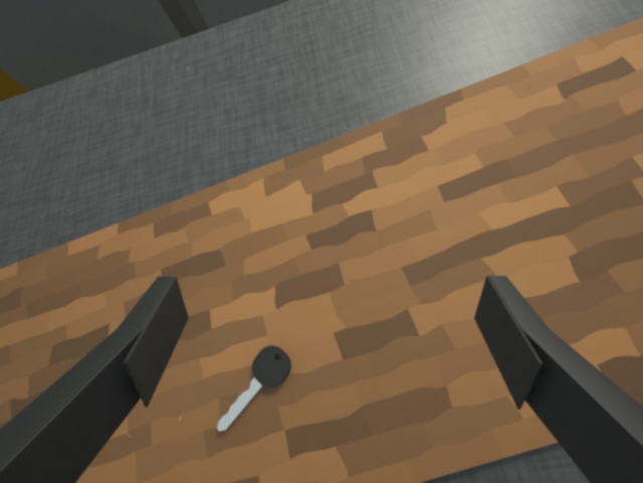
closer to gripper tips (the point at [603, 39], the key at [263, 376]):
The key at [263, 376]
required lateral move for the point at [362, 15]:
Right
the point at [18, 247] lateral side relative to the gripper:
Left
